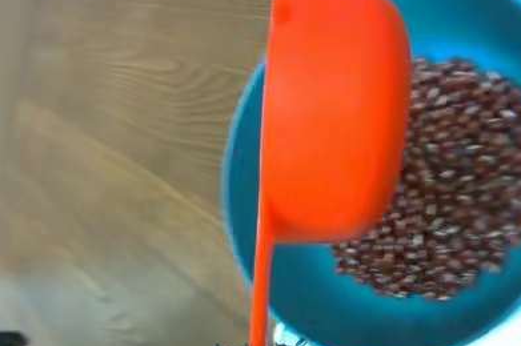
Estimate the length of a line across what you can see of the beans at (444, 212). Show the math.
Physical span ≈ 11.4 cm
Endpoints: (407, 297), (503, 78)
Apparent span = √((503 - 407)² + (297 - 78)²) = 239 px
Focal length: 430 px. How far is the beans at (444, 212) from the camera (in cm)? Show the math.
Depth = focal length × physical span / apparent span = 430 × 11.4 / 239 = 20.5 cm
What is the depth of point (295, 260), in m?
0.246
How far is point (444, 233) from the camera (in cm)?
21.0
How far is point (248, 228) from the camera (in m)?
0.239
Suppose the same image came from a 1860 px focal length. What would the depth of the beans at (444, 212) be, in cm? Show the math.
Depth = focal length × physical span / apparent span = 1860 × 11.4 / 239 = 88.7 cm
